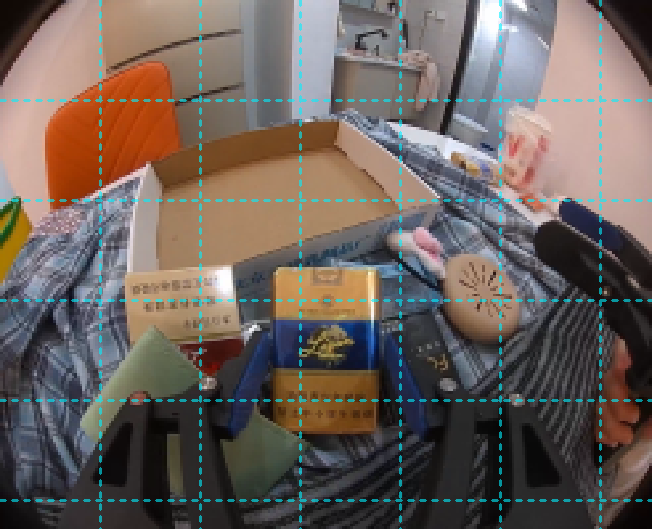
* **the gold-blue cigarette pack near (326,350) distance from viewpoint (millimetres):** 110
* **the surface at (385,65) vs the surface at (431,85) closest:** surface at (385,65)
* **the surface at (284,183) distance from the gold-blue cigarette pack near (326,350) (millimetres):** 194
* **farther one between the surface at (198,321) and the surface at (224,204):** surface at (224,204)
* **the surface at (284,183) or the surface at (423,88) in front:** surface at (284,183)
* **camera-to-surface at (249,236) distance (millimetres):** 202
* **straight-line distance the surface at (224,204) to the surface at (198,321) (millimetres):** 155
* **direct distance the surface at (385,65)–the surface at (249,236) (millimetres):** 1479
